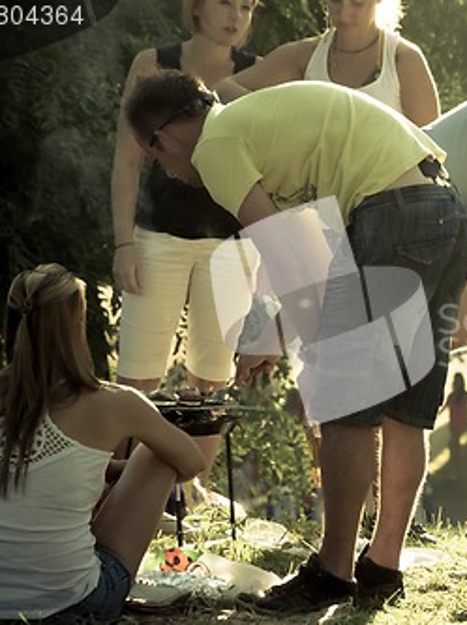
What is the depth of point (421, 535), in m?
12.10
